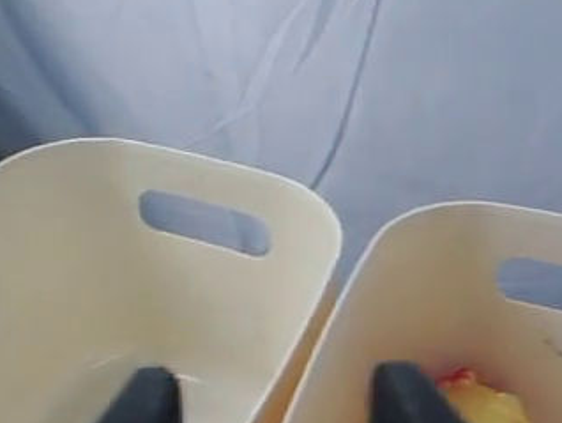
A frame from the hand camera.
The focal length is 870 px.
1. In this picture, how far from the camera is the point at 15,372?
45.9 cm
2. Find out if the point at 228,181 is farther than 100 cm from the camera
no
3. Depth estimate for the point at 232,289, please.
45.8 cm
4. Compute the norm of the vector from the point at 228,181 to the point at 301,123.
22.2 cm
